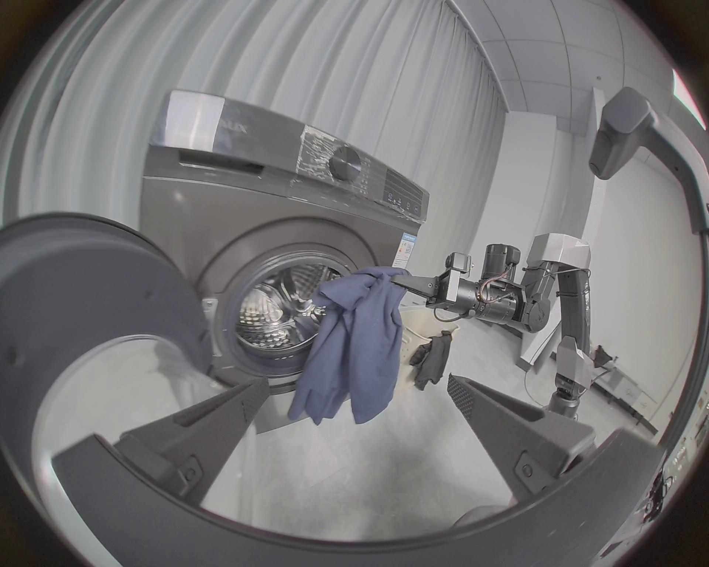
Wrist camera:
The dark garment at (432, 358) has a depth from the camera of 731 millimetres.
Of the spot at (499, 358) and the spot at (504, 318), the lower depth value goes to the spot at (504, 318).
The estimated depth of the spot at (477, 122) from the camera is 1322 millimetres.
In this photo, of the spot at (277, 302) and the spot at (292, 165), the one closer to the camera is the spot at (292, 165).
A string stretched from the dark garment at (432, 358) to the spot at (202, 205) would measure 861 millimetres.
Between the spot at (332, 226) and the spot at (202, 205), the one lying at greater depth is the spot at (332, 226).
